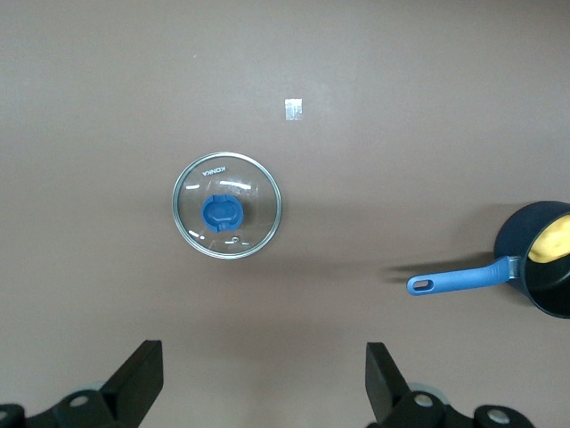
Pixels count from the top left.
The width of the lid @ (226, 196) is 17.1 centimeters.
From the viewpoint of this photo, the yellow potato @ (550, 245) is 52.0 centimeters away.
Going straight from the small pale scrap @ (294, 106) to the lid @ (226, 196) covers 16.8 centimeters.
